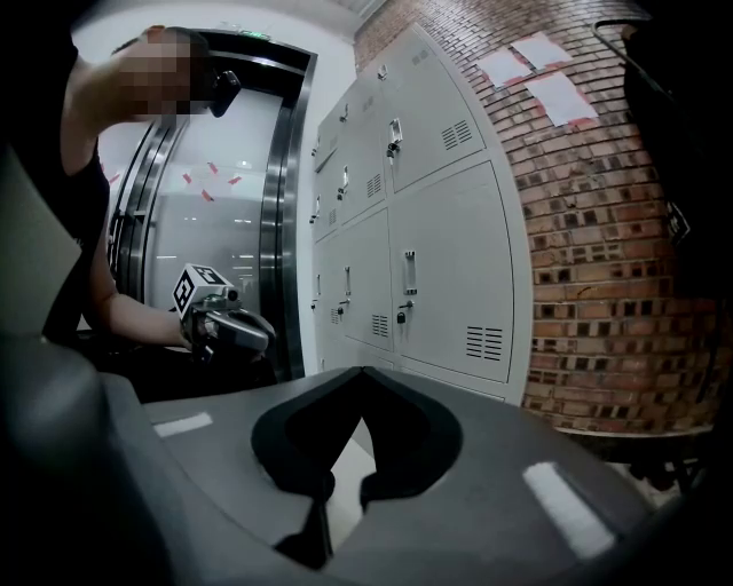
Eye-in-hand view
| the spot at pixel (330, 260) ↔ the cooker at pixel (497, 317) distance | no cooker visible |
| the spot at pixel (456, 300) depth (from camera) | 34 centimetres |
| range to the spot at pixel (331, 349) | 78 centimetres |
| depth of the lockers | 38 centimetres |
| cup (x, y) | no cup visible |
